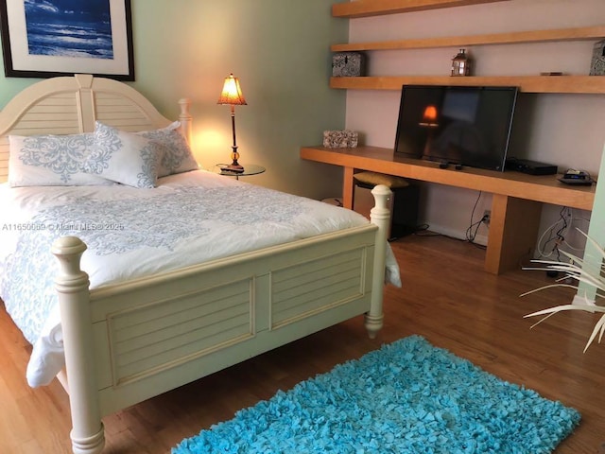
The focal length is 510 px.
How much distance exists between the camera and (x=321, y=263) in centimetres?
232

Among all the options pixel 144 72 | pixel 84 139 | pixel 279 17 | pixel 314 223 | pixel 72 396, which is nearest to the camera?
pixel 72 396

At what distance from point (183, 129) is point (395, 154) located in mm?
1791

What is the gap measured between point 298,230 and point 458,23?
2.80 meters

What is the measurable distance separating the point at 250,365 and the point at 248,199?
2.81 ft

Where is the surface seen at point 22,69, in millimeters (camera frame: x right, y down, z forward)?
(-1742, -978, 3174)

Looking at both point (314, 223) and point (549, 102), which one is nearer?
point (314, 223)

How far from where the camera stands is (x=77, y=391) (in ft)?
5.37

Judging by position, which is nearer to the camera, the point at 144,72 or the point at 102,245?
the point at 102,245

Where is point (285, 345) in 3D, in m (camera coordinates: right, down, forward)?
(-0.09, 0.60, 2.59)

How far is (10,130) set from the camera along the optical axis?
309 cm

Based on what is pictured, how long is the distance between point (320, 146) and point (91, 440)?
3733 mm

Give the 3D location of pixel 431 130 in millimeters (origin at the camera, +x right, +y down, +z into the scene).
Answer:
(1037, -771, 4102)

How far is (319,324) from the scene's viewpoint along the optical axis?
94.3 inches

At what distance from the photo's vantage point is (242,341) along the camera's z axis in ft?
6.82

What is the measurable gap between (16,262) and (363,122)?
11.8 feet

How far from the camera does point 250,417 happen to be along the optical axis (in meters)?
1.95

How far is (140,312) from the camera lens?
68.9 inches

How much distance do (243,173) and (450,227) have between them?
1.90 meters

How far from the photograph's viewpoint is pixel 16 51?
3145mm

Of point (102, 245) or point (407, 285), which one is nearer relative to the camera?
point (102, 245)

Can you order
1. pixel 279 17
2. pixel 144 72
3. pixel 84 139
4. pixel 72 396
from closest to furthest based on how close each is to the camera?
pixel 72 396, pixel 84 139, pixel 144 72, pixel 279 17

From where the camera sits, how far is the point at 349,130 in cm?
499
